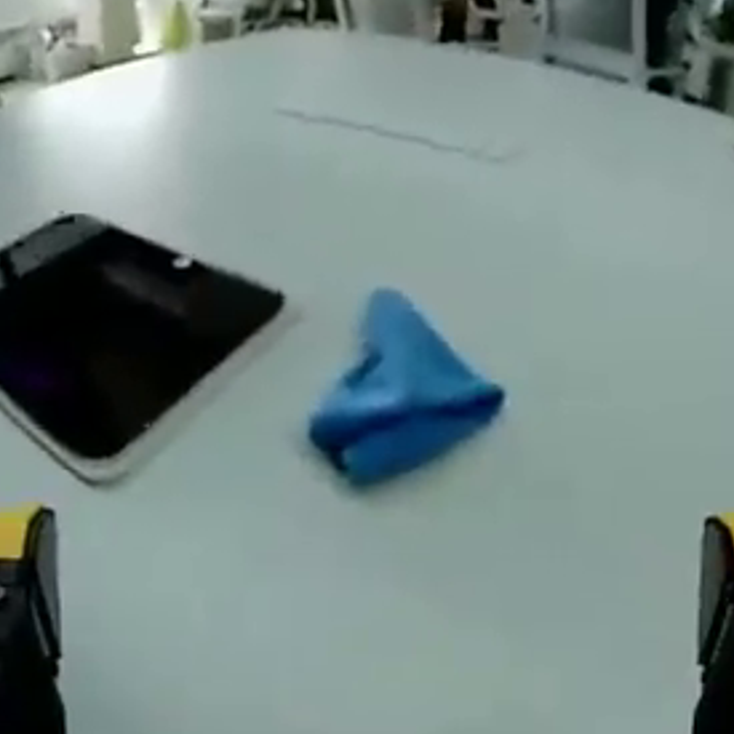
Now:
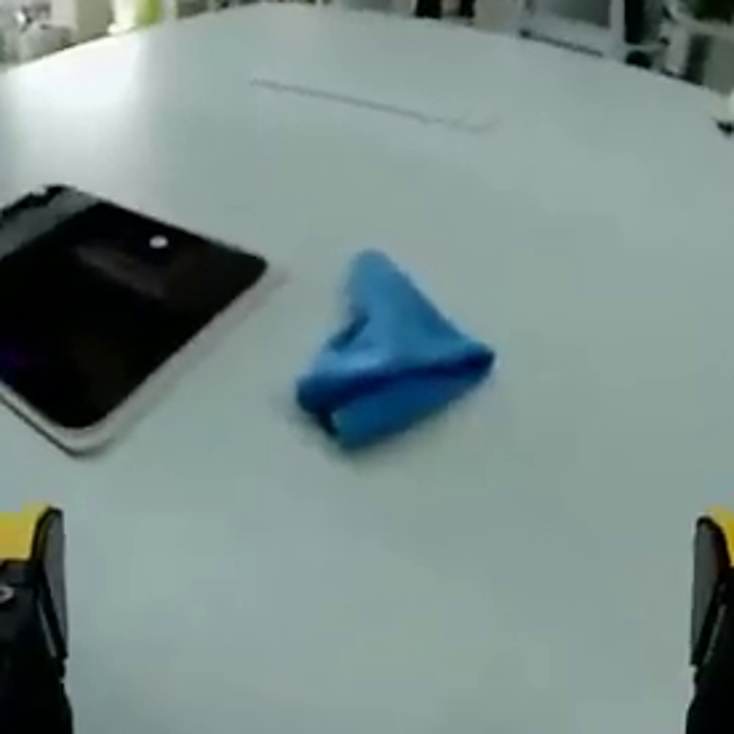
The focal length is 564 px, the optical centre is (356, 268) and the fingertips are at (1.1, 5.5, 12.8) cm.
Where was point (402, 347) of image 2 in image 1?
[415, 386]
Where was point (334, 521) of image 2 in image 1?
[343, 556]
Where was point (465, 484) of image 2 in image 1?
[472, 521]
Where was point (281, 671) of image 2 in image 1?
[286, 698]
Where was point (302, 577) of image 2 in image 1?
[310, 609]
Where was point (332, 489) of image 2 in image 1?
[342, 525]
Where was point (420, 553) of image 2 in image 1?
[425, 588]
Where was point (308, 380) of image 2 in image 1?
[321, 417]
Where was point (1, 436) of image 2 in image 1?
[20, 460]
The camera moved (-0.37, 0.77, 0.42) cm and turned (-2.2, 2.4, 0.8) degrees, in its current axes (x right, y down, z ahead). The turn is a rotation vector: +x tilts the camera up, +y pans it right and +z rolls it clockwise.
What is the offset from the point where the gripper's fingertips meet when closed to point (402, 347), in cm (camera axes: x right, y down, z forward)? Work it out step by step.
In image 1: (415, 386)
Lens distortion: small
Corrected for the turn = (415, 386) rotated by (2.2, -2.4, -0.8) degrees = (392, 363)
Shift in y = 363 - 347 = 16 px
Pixels from centre = 363 - 268 = 95 px
Depth = (focal length × move down - pixels from centre × move ahead) / shift = (564 × 0.77 - 95 × 0.42) / 16 = (434.28 - 39.9) / 16 = 394.38 / 16 = 24.6 cm
Right of the camera = (x - centre x) × depth / focal length = (402 - 356) × 24.6 / 564 = 2.0 cm
Down from the camera = (y - centre y) × depth / focal length = (347 - 268) × 24.6 / 564 = 3.4 cm
Offset = (right, down, depth) - fingertips = (2.0, 3.4, 24.6) - (1.1, 5.5, 12.8) = (0.9, -2.1, 11.8) cm
If I closed now, would that point be between the fingertips? no
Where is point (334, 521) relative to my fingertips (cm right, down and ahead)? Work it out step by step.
In image 1: (343, 556)
Lens distortion: significant, but it mostly cancels in the depth
Corrected for the turn = (343, 556) rotated by (2.2, -2.4, -0.8) degrees = (324, 530)
Shift in x = 324 - 334 = -10 px
Pixels from centre = 324 - 356 = -32 px
Depth = (focal length × move right - pixels from centre × move ahead) / shift = (564 × (-0.37) - (-32) × 0.42) / (-10) = (-208.68 - (-13.44)) / (-10) = -195.24 / (-10) = 19.5 cm
Right of the camera ≈ -0.8 cm
Down from the camera ≈ 9.5 cm
Offset = (right, down, depth) - fingertips = (-0.8, 9.5, 19.5) - (1.1, 5.5, 12.8) = (-1.9, 4.0, 6.7) cm
If I closed now, would that point be between the fingertips? no
